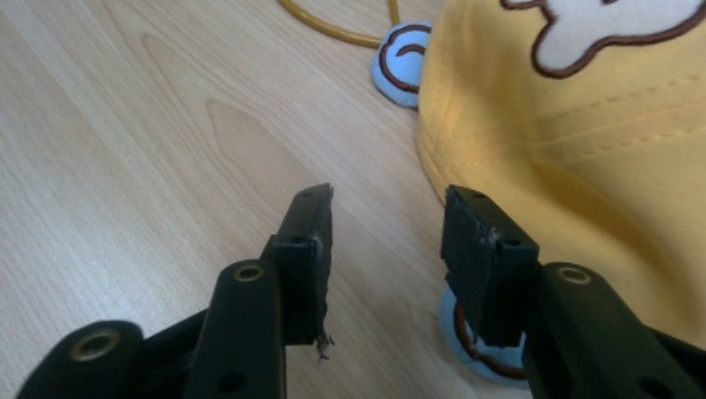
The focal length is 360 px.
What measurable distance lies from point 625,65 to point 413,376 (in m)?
0.11

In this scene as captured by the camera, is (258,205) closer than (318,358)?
No

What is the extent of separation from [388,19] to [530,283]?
0.607 feet

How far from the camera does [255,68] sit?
7.26 inches

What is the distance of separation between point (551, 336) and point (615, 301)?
1.2 cm

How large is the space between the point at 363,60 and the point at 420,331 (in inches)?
5.46

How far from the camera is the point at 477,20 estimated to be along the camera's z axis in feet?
0.43

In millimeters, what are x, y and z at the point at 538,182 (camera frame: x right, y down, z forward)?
(68, -6, 132)

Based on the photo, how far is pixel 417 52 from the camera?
18.1cm

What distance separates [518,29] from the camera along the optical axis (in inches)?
4.53

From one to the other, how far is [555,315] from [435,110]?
111 millimetres

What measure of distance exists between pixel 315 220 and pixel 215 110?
11.5 centimetres

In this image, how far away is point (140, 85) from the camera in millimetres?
174

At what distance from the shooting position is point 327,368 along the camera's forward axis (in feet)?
0.40

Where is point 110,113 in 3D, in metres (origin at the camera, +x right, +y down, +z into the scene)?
(-0.111, -0.039, 0.165)

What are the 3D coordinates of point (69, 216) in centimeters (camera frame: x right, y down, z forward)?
(-11.1, 0.7, 14.1)

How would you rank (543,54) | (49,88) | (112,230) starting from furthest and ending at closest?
(49,88)
(112,230)
(543,54)

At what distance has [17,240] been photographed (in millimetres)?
136

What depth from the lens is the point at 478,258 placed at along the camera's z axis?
7.9 centimetres

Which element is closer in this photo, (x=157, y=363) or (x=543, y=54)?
(x=157, y=363)

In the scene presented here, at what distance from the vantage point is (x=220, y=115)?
0.17 meters

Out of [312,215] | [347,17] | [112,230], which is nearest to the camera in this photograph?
[312,215]

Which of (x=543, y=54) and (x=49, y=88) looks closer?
(x=543, y=54)
